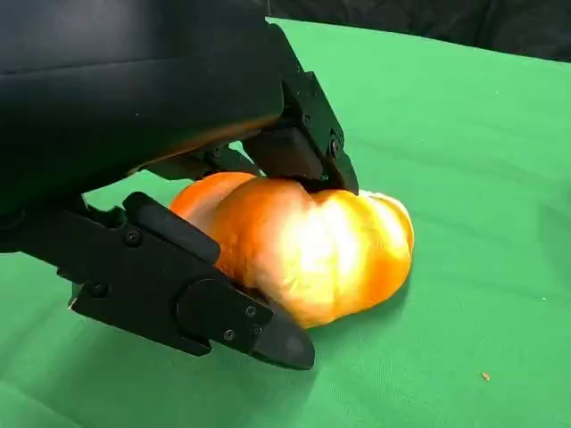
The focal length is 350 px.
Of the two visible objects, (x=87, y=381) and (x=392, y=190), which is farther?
(x=392, y=190)

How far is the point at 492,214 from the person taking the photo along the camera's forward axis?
199mm

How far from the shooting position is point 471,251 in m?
0.178

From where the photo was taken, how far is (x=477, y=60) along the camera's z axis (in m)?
0.391

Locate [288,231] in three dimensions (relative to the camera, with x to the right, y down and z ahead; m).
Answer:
(-0.001, 0.006, 0.121)

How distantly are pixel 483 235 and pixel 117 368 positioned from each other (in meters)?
0.185

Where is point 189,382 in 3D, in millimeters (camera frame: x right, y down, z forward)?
(-38, 64, 133)

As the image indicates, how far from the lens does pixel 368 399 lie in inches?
4.98

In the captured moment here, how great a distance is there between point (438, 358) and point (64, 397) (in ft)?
0.470

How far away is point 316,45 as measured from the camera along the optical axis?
1.446ft

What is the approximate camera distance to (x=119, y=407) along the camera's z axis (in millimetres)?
127

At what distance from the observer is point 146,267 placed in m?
0.081

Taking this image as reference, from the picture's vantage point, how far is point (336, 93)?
1.074 ft

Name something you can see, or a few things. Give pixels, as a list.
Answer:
- bread (321,250)

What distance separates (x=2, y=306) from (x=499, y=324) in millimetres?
220

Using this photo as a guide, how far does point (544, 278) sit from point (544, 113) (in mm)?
195

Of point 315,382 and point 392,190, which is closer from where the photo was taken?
point 315,382

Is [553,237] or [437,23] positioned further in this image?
[437,23]
